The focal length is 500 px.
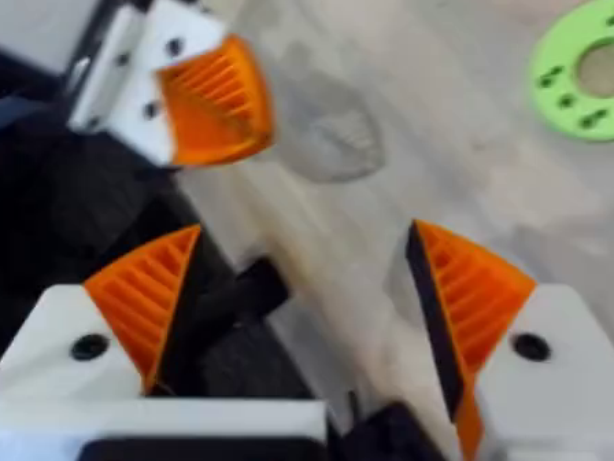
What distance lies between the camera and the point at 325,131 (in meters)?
0.433

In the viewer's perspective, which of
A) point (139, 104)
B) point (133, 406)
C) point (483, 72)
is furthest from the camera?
point (483, 72)

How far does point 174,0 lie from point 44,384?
0.225 metres

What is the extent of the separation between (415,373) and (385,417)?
0.044 meters

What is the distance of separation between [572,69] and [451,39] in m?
0.091

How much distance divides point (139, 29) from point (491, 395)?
265 millimetres

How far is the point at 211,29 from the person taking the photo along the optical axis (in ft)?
0.860

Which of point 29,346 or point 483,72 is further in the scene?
point 483,72

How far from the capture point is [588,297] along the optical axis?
1.157ft

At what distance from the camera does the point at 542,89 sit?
13.29 inches

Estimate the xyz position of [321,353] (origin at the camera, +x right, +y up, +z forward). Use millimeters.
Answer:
(12, -109, 449)

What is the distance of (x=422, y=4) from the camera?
1.274 ft

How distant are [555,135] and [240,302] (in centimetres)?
27.2

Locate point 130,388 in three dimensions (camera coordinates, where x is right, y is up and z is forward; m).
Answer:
(-0.046, -0.041, 0.130)

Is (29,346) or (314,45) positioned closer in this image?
(29,346)

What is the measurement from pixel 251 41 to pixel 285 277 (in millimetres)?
221

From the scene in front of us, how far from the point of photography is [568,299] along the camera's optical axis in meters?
0.128

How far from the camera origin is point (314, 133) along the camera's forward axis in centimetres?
43.8

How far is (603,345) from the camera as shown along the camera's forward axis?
114 mm

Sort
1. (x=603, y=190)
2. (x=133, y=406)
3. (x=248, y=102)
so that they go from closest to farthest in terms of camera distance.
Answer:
(x=133, y=406), (x=248, y=102), (x=603, y=190)

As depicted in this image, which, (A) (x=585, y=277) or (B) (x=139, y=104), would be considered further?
(A) (x=585, y=277)

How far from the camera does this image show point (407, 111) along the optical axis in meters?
0.400

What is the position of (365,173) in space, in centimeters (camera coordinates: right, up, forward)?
(4.8, 4.8, 41.9)
